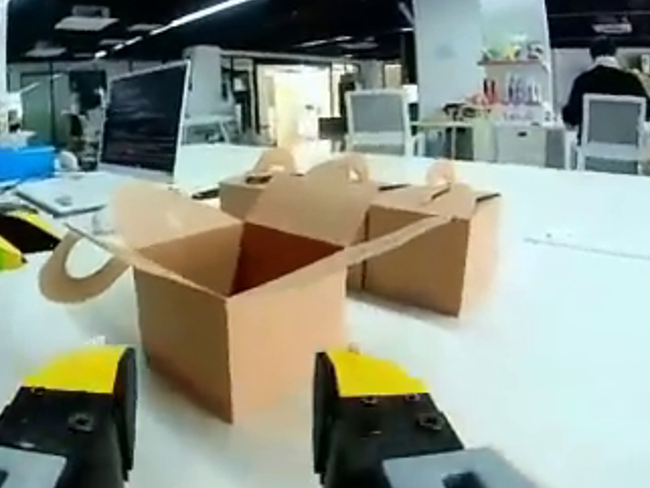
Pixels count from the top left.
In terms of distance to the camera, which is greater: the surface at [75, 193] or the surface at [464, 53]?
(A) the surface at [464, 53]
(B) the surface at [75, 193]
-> (A)
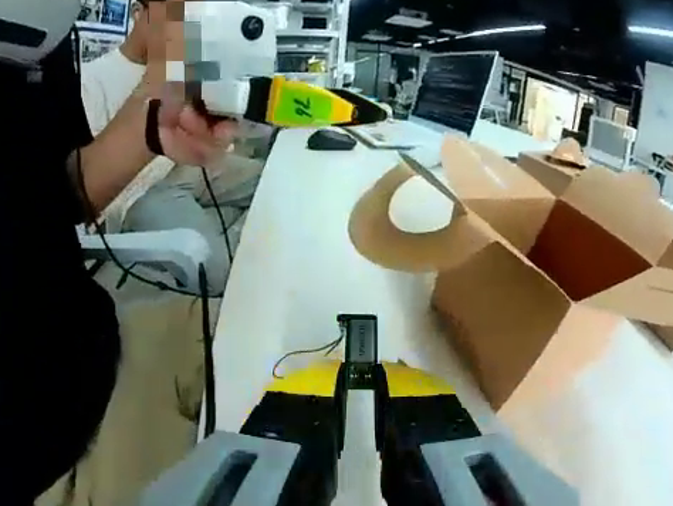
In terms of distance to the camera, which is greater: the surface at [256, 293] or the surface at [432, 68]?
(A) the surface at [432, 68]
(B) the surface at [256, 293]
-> (A)
